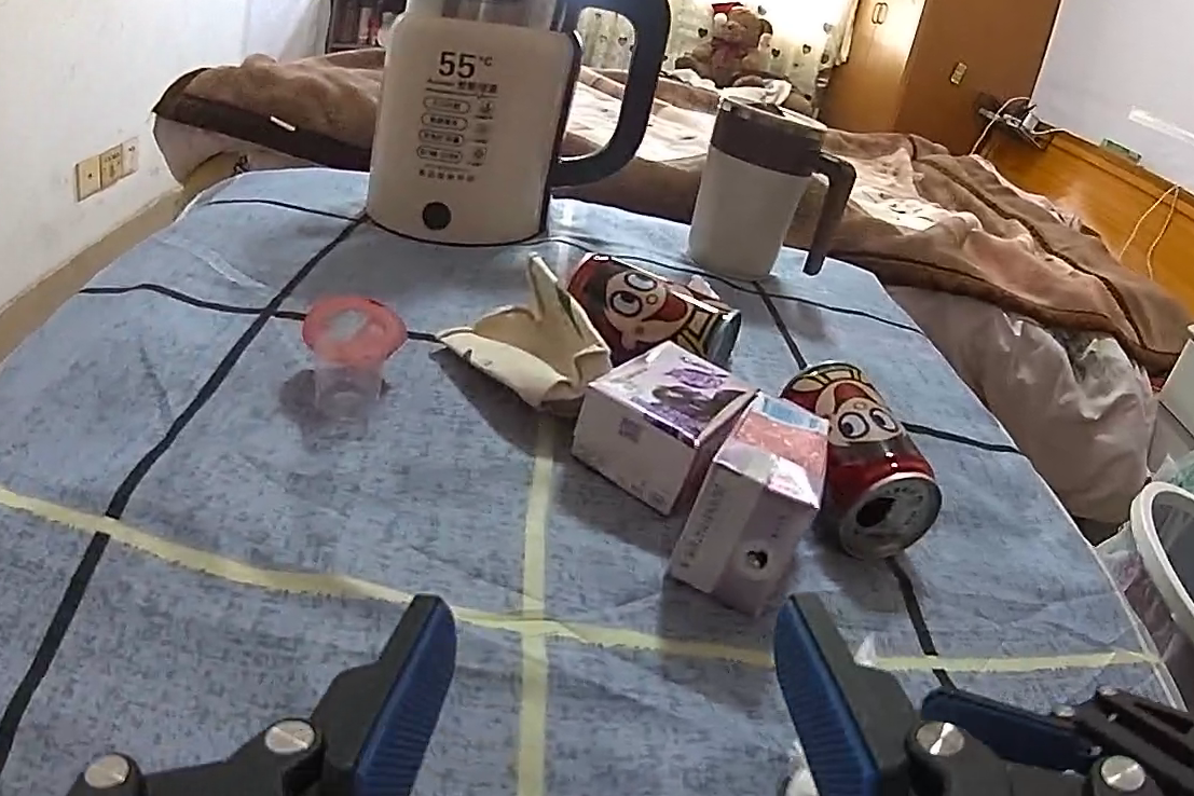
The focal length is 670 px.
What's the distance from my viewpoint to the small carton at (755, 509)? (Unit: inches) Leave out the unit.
8.1
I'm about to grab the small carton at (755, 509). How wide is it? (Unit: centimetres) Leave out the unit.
3.7
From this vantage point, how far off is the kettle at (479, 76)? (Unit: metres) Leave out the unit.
0.382
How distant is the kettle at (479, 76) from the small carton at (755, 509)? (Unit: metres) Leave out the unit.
0.339
